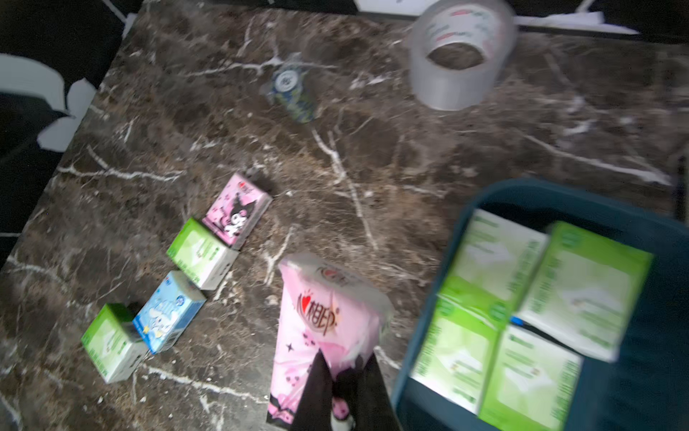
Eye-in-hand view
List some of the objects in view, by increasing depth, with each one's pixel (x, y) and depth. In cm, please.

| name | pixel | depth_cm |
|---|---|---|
| green tissue pack | [586, 288] | 16.5 |
| green tissue pack | [497, 258] | 18.1 |
| green tissue pack | [532, 384] | 18.3 |
| green tissue pack | [453, 359] | 19.8 |
| clear tape roll | [488, 26] | 25.6 |
| blue tissue pack | [173, 305] | 28.0 |
| green tissue pack | [204, 258] | 28.2 |
| green tissue pack | [112, 342] | 28.8 |

